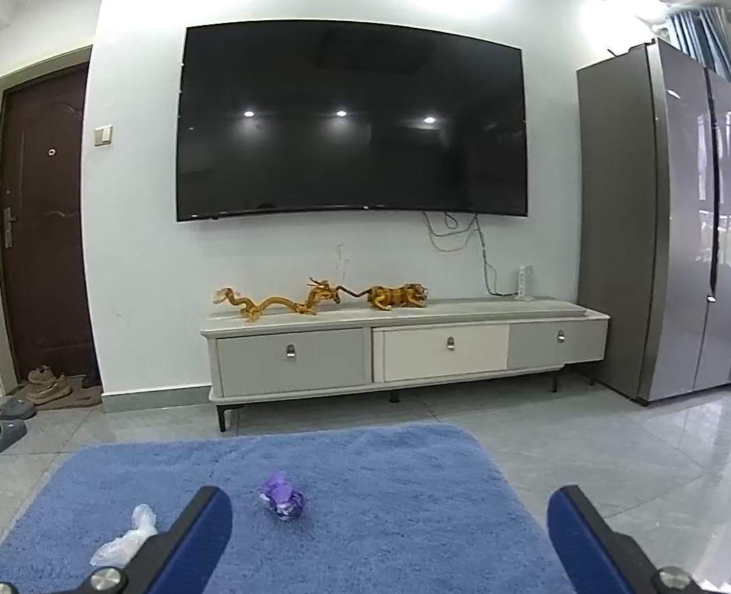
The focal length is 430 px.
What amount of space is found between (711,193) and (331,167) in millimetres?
1793

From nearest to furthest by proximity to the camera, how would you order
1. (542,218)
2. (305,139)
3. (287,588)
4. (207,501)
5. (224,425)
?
1. (207,501)
2. (287,588)
3. (224,425)
4. (305,139)
5. (542,218)

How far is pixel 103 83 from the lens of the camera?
152.4cm

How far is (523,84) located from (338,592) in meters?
2.184

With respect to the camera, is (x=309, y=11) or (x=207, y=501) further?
(x=309, y=11)

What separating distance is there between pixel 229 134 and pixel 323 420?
1235mm

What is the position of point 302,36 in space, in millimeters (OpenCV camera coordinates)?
(-286, -1154, 1609)

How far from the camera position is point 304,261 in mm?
1832

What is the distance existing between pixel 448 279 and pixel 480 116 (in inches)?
31.58

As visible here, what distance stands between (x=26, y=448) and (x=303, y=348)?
4.396 feet

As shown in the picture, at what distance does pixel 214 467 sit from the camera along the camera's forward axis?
480 mm

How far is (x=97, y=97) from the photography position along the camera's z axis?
1.532 m

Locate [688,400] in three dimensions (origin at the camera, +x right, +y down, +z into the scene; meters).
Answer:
(1.662, 0.461, 1.694)

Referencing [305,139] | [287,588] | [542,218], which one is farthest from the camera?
[542,218]

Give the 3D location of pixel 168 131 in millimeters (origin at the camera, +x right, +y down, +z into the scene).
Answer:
(-849, -750, 1626)

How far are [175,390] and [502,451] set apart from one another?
56.00 inches

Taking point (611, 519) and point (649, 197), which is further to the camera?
point (649, 197)

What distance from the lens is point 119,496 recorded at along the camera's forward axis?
41.0 cm

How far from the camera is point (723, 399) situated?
166.2cm

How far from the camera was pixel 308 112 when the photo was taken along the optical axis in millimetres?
1675

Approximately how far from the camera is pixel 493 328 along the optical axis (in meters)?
1.759

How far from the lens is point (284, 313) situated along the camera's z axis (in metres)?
1.709

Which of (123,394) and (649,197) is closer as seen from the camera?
(649,197)
